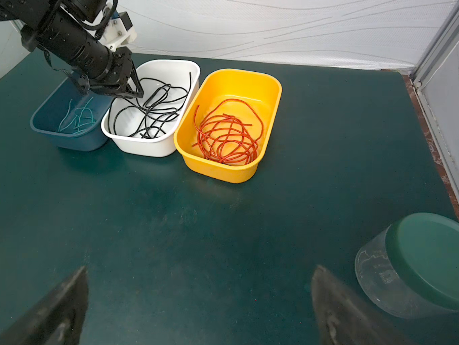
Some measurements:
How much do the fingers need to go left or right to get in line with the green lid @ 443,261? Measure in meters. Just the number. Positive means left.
-0.230
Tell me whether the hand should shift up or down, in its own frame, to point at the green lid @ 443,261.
down
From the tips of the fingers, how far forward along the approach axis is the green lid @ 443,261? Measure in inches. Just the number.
3.2
